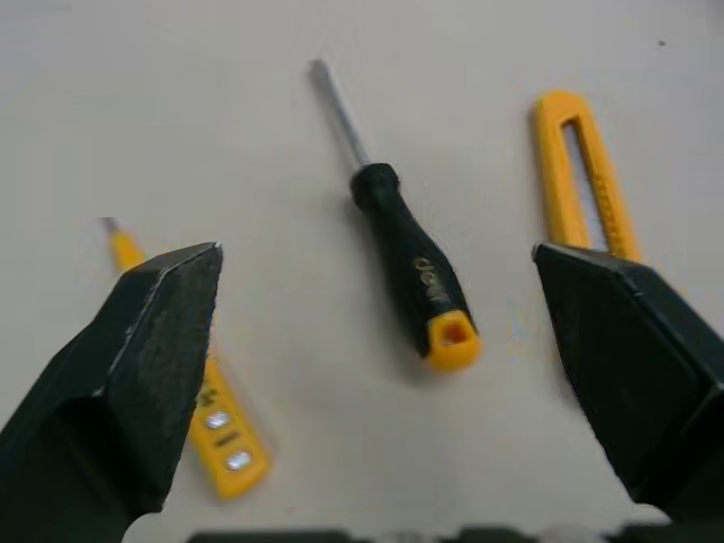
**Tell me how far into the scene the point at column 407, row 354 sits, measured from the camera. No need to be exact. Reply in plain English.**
Estimated at 174mm.

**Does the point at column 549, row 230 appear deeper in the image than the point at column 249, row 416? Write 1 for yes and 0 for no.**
1

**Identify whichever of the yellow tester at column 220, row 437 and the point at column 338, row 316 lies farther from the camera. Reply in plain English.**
The point at column 338, row 316, by depth.

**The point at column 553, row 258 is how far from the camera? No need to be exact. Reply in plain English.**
Approximately 93mm.

